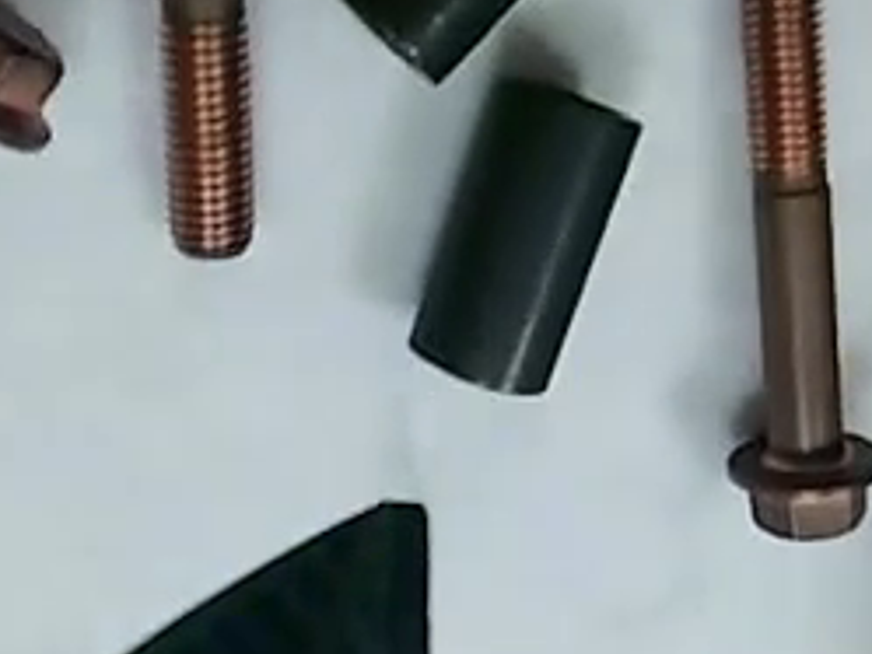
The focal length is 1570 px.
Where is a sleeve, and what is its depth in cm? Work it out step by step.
Pixel: (527, 222)
Opposite edges: (467, 382), (573, 93)
Size in the image = sqrt((573 - 467)^2 + (382 - 93)^2) = 308 px
Actual size: about 3.5 cm
Distance from the camera = focal length * actual size / size in the image = 1570 * 3.5 / 308 = 17.8 cm
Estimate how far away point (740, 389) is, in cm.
21.1
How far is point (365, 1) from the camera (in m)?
0.166
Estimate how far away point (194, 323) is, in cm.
18.5
